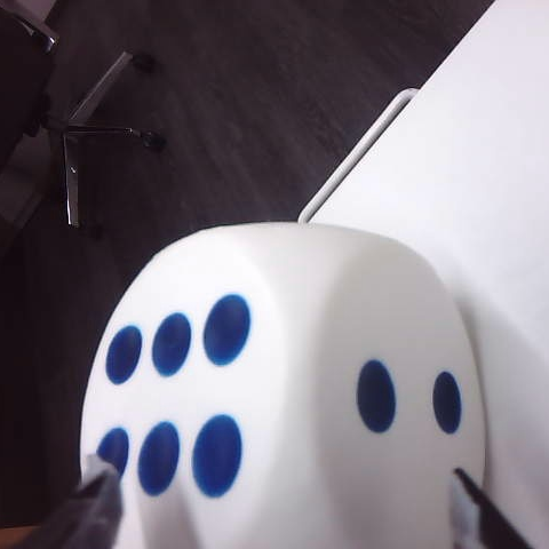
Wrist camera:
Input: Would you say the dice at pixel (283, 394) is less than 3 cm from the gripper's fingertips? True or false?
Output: True
